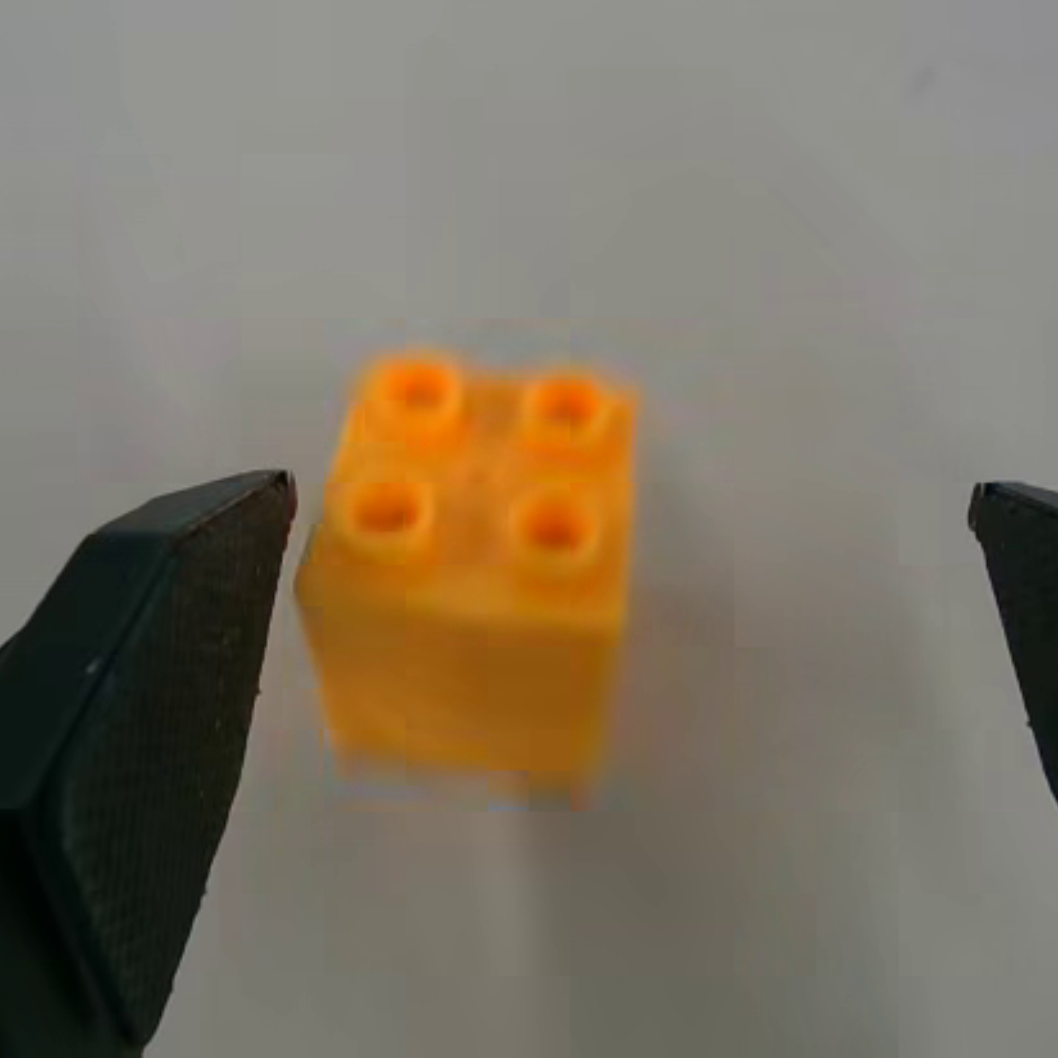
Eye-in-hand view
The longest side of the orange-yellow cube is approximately 1.8 inches.
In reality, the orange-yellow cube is 1.3 inches wide.
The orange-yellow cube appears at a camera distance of 3.8 inches.
